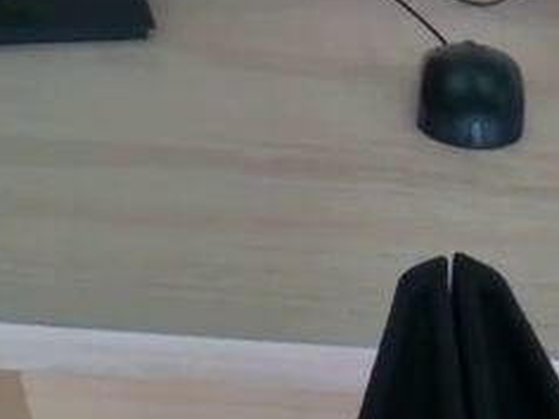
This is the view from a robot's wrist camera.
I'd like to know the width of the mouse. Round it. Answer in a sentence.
The true width of the mouse is 5 centimetres.
